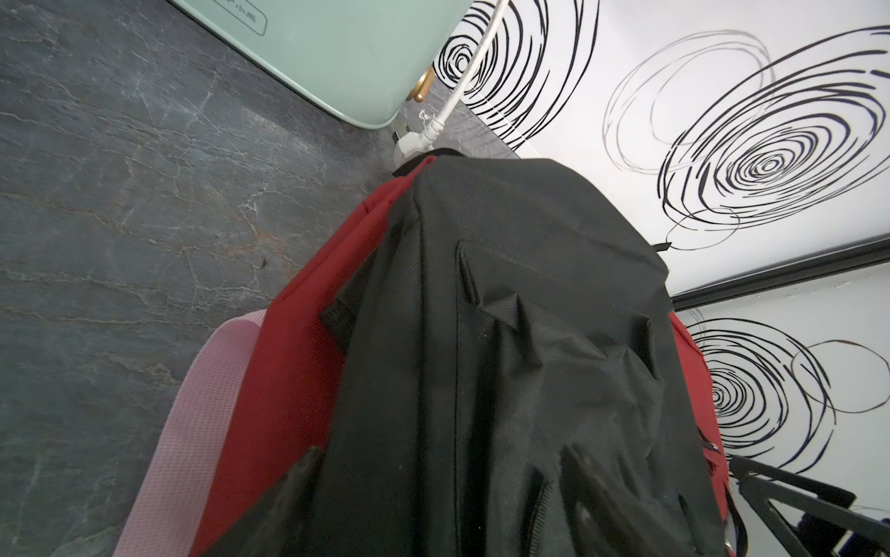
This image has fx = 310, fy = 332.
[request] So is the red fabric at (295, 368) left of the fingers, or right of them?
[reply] Left.
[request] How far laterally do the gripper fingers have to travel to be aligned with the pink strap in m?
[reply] Left by 0.116 m.
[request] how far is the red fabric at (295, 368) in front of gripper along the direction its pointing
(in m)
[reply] Roughly 0.027 m.
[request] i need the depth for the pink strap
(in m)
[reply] Roughly 0.130 m.
